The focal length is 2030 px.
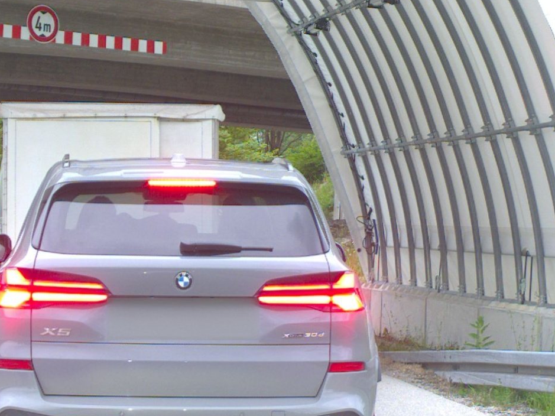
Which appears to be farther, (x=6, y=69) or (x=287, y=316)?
(x=6, y=69)

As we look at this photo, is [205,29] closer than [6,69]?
Yes

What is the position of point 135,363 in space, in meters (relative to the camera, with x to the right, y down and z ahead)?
(-0.64, 0.70, 9.17)

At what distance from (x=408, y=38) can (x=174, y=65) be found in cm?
2485

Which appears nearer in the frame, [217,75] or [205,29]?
[205,29]

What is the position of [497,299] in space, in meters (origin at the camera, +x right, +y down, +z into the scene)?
(2.44, 1.01, 22.47)

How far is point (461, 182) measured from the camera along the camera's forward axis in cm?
2344

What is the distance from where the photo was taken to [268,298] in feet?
30.3

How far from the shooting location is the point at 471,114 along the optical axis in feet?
73.2

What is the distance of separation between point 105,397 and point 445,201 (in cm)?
1540

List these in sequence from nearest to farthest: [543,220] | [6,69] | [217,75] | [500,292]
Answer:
[543,220] < [500,292] < [6,69] < [217,75]

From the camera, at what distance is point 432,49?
22.8 metres

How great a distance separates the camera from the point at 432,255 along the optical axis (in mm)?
25475

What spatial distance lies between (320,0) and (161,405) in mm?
17058

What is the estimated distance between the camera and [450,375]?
18853 mm

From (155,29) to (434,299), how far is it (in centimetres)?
1822

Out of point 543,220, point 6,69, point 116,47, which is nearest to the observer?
point 543,220

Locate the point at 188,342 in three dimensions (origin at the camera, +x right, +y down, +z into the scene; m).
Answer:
(-0.40, 0.61, 9.19)

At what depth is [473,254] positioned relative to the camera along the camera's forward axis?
23.8 metres

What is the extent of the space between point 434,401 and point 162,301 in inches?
289

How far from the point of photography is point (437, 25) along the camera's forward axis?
22.2 meters

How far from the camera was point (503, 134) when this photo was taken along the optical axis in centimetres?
2103

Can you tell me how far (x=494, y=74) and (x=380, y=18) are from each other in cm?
318
